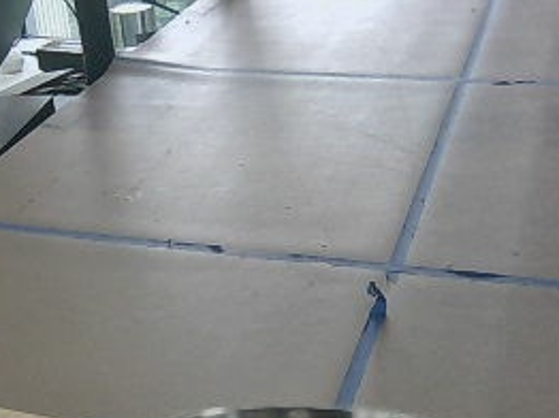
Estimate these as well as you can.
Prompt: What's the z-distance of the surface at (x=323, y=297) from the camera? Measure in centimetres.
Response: 68.7 centimetres

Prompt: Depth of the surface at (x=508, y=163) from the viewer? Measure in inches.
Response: 34.3 inches

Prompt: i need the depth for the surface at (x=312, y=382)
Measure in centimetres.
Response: 59.8 centimetres

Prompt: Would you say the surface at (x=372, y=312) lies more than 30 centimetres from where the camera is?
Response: Yes

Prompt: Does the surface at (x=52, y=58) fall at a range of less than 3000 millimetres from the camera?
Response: Yes

